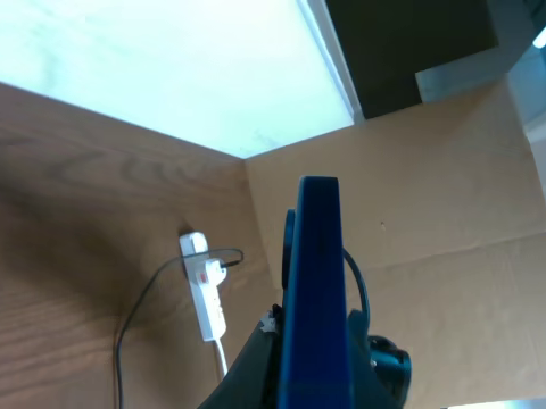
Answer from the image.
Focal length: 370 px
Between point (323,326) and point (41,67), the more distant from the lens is point (41,67).
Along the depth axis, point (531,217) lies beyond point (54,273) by 41.0 centimeters.
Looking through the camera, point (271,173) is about 112.7 centimeters away.
